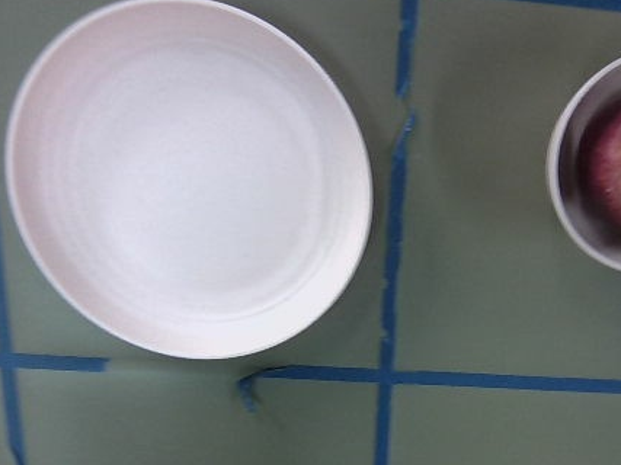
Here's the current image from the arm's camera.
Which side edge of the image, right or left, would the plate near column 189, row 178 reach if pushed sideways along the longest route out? right
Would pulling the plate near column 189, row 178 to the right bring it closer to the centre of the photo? yes
